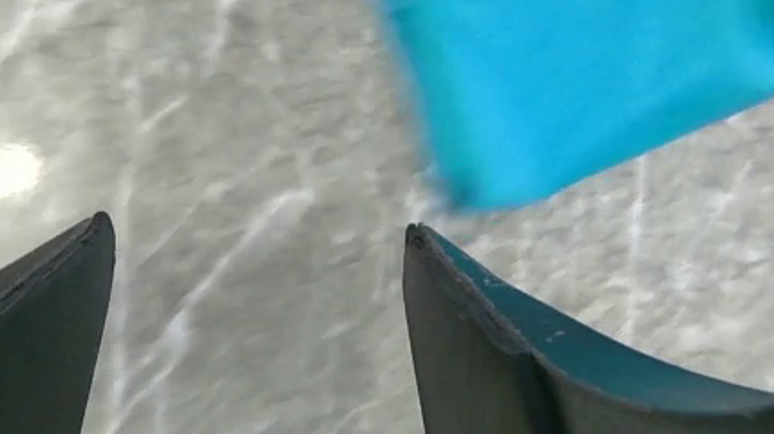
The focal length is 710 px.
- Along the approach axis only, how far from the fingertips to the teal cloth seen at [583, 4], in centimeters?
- 21 cm.
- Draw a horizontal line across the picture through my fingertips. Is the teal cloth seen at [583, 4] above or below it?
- In the picture, the teal cloth seen at [583, 4] is above the fingertips.
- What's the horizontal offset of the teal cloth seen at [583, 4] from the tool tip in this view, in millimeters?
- Maybe 159 mm to the right.
